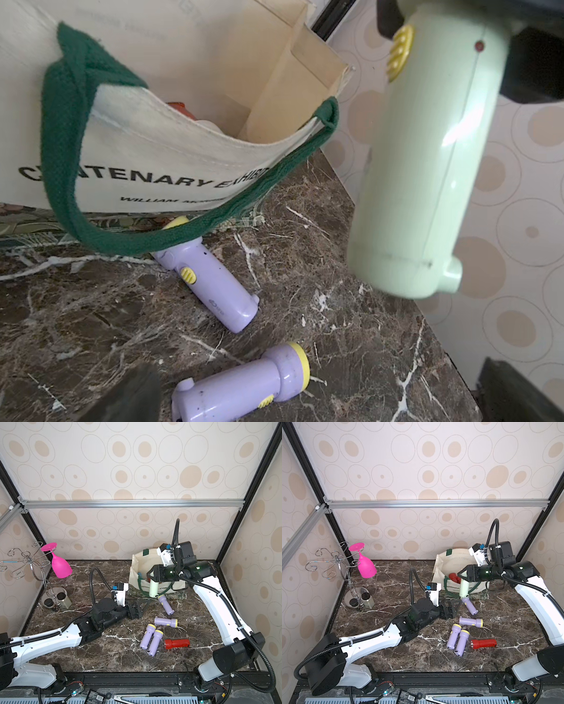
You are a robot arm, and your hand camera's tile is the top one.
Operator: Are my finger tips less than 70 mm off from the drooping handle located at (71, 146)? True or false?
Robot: False
